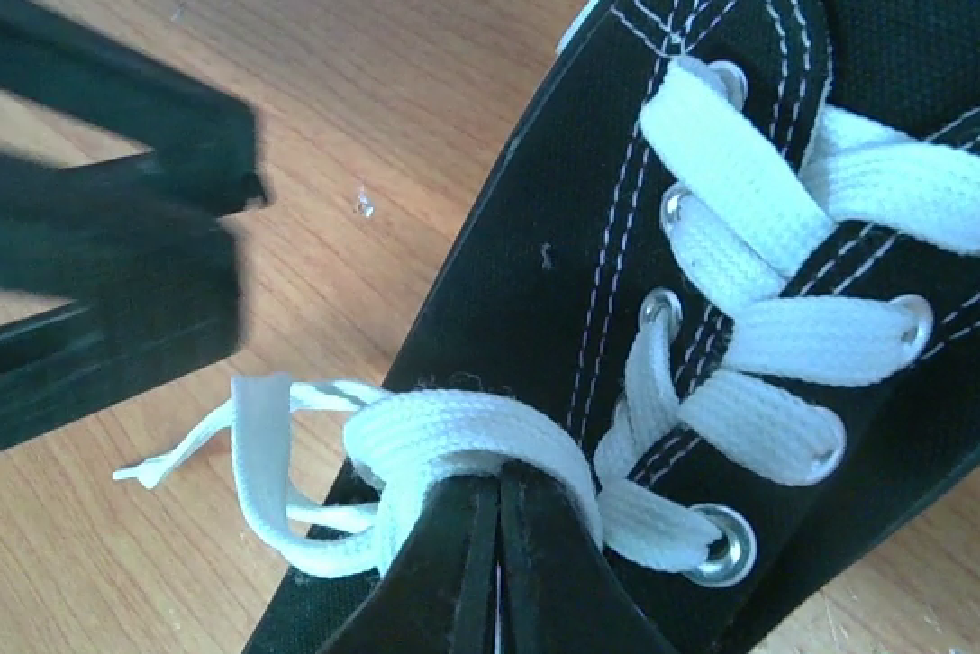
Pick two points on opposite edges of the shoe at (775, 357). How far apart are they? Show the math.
Physical size ≈ 7.9 cm
Edge pixels: (520, 122), (932, 502)
Size in the image = √((932 - 520)² + (502 - 122)²) = 560 px
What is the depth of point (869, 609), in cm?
11.5
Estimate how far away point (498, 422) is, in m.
0.084
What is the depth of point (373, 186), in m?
0.166
